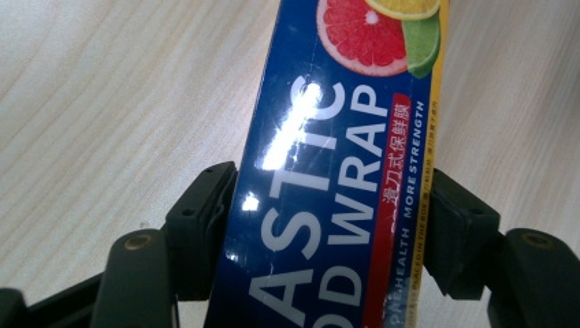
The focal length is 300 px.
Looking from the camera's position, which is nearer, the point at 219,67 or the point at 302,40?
the point at 302,40

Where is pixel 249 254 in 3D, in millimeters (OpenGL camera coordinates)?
(-9, -19, -62)

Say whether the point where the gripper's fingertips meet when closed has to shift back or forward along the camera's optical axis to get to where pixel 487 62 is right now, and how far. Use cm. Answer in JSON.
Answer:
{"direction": "forward", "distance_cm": 3.6}

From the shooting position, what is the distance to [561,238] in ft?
0.457

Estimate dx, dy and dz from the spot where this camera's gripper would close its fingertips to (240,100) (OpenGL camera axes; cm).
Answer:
(-3.1, 3.5, -1.4)

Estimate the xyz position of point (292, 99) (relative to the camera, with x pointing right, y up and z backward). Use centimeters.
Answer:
(0.0, 1.5, -6.8)

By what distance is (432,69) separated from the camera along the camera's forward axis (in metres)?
0.073

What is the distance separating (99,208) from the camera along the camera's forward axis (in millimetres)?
112

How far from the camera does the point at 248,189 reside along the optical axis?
6.4 centimetres

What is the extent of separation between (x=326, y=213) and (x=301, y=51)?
38mm

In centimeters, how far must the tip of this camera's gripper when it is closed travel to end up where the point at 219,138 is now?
4.4

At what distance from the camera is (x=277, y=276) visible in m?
0.062

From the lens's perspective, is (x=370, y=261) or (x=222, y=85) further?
(x=222, y=85)

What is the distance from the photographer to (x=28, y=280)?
0.105 m

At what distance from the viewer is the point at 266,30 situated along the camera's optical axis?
134 millimetres

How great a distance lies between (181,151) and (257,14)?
7.1cm

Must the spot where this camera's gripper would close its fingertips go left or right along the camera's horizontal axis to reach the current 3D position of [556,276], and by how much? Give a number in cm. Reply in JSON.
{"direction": "right", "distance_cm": 3.7}

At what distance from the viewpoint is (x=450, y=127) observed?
0.140m

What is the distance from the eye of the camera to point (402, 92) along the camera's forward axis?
7.1cm

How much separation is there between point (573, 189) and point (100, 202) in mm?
214

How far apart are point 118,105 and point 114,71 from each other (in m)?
0.015

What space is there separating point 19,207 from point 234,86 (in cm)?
9.2

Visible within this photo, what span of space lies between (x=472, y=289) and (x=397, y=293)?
0.054ft

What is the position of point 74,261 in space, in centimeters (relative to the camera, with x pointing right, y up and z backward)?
(-7.9, -3.6, -10.8)
